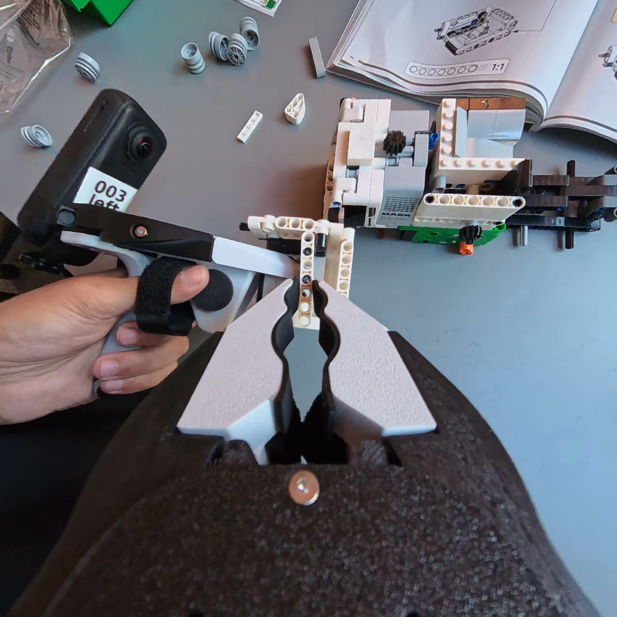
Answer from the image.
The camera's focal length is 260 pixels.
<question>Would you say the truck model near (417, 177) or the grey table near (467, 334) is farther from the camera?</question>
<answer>The grey table</answer>
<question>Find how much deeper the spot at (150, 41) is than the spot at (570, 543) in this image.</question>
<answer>3.8in</answer>
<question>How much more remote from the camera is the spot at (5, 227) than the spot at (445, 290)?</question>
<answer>30.6in</answer>
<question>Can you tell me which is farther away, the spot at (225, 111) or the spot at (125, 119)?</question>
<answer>The spot at (225, 111)</answer>
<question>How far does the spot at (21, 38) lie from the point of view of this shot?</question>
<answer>10.9in</answer>
